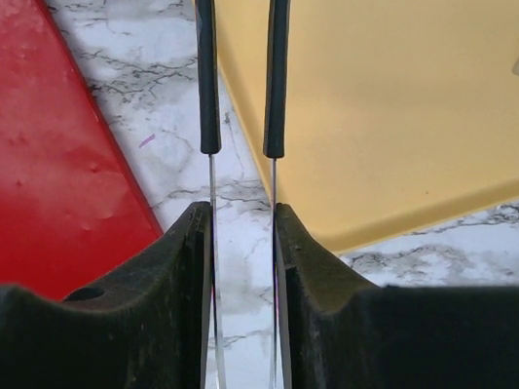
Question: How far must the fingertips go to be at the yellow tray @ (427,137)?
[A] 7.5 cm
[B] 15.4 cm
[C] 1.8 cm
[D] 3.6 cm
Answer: [B] 15.4 cm

